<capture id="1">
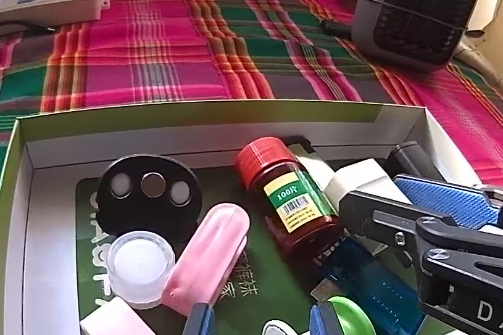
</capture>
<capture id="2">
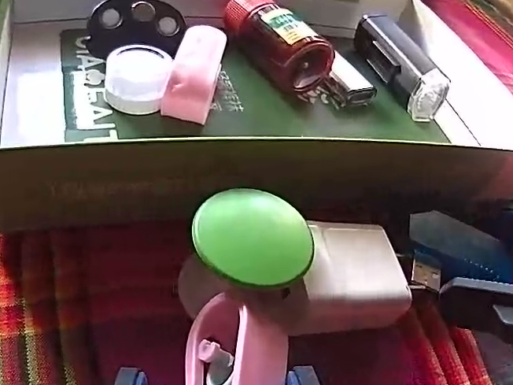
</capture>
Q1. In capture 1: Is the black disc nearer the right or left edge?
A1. Left.

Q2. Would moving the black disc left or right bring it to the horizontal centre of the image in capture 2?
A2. Right.

